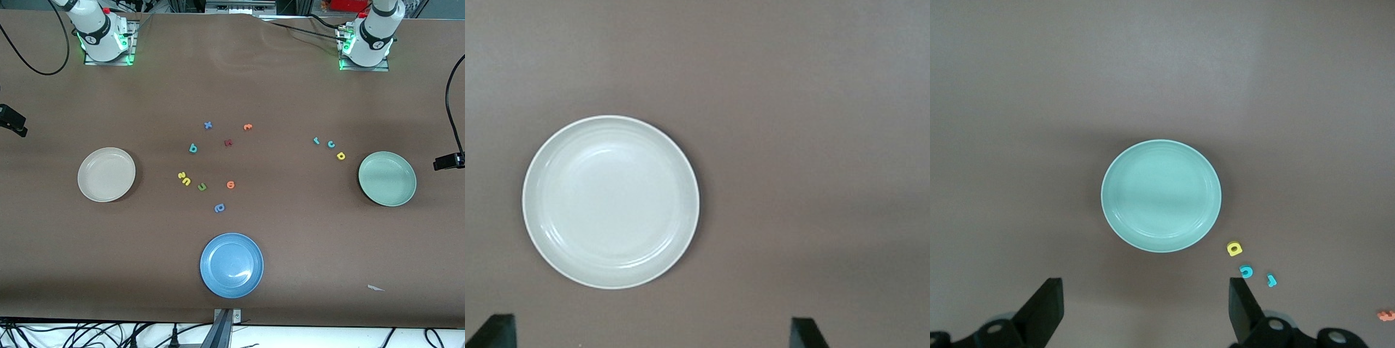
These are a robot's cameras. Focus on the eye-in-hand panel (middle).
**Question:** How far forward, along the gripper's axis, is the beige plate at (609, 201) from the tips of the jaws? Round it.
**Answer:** 38 cm.

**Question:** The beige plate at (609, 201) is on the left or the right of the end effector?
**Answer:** Left.

